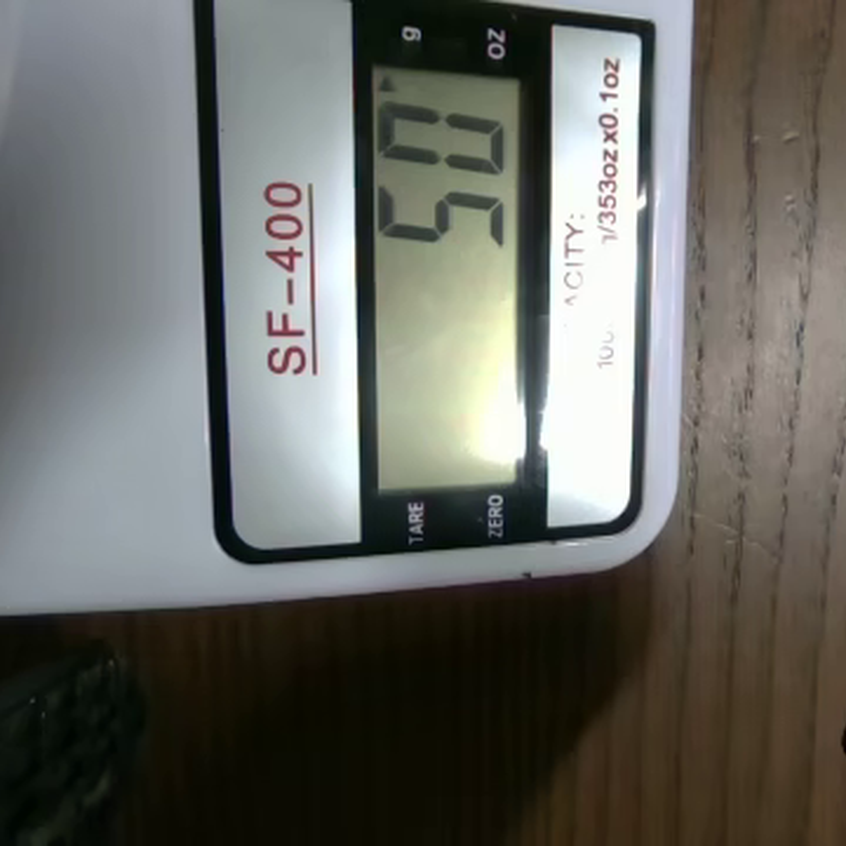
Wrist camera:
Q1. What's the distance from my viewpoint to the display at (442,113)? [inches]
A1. 4 in

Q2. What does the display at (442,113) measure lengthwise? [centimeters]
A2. 5 cm

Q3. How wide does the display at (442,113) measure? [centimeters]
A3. 2 cm

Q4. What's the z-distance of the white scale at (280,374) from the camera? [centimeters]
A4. 9 cm

